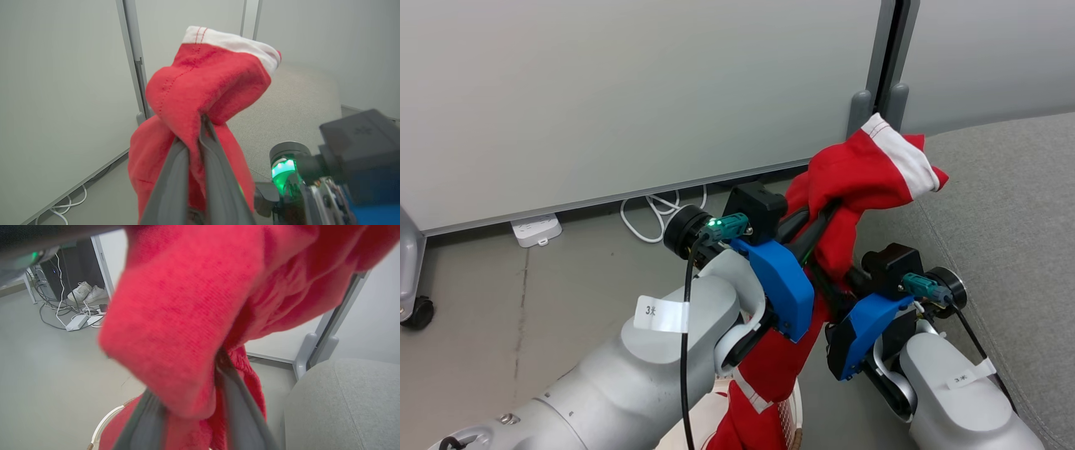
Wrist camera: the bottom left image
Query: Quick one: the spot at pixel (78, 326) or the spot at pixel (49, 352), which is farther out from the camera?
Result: Comparing the spot at pixel (49, 352) with the spot at pixel (78, 326), the object at greater depth is the spot at pixel (78, 326).
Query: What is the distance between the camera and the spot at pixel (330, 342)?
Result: In camera coordinates, the spot at pixel (330, 342) has a depth of 0.613 meters.
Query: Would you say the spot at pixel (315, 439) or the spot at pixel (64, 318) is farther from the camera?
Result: Comparing the spot at pixel (315, 439) with the spot at pixel (64, 318), the object at greater depth is the spot at pixel (64, 318).
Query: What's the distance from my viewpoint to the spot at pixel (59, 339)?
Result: In camera coordinates, the spot at pixel (59, 339) has a depth of 0.982 meters.
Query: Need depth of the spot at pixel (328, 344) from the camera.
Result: The distance from the camera to the spot at pixel (328, 344) is 0.621 meters.
